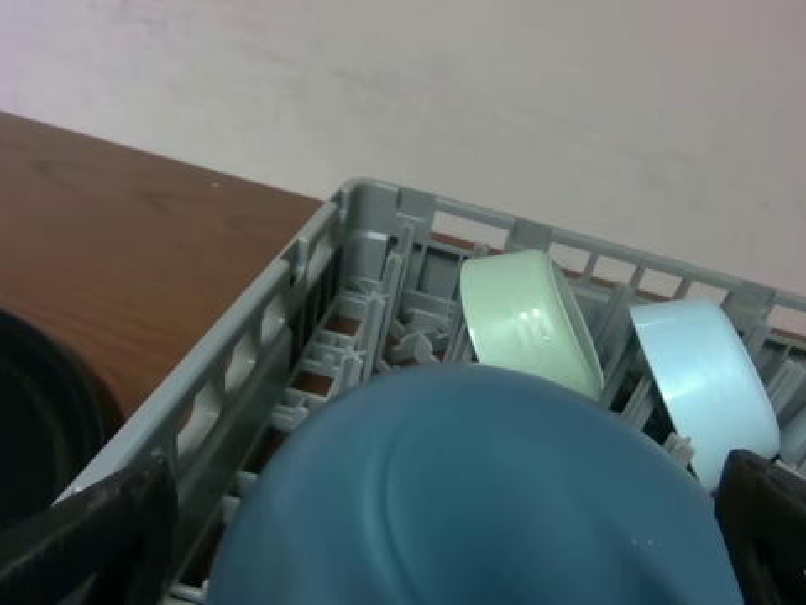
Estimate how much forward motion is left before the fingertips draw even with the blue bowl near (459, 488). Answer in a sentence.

The remaining forward travel before the fingers are even with the blue bowl near (459, 488) is 2.2 inches.

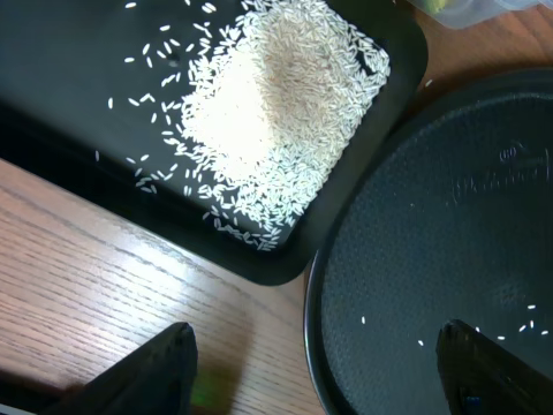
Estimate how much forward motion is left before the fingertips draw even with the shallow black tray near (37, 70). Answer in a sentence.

The remaining forward travel before the fingers are even with the shallow black tray near (37, 70) is 6.5 inches.

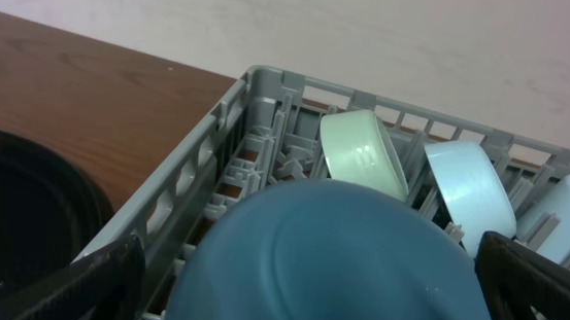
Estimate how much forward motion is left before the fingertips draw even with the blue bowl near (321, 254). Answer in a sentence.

The remaining forward travel before the fingers are even with the blue bowl near (321, 254) is 2.2 inches.

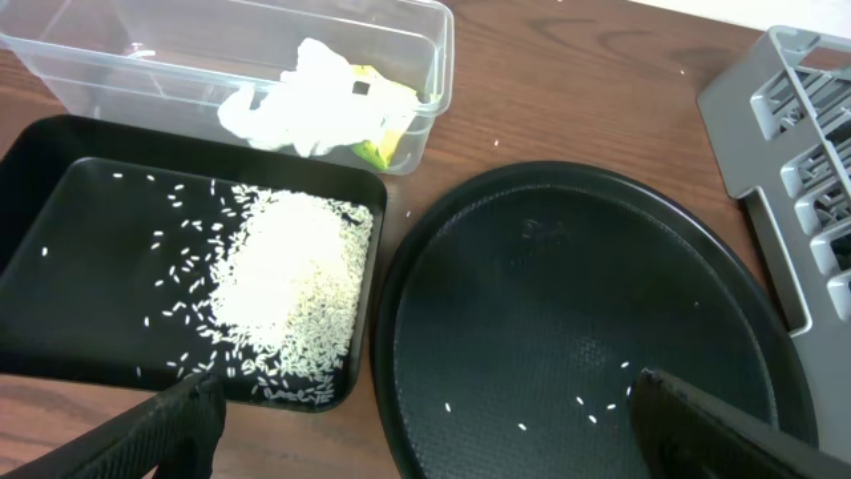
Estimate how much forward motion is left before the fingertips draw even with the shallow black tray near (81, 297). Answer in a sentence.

The remaining forward travel before the fingers are even with the shallow black tray near (81, 297) is 7.3 inches.

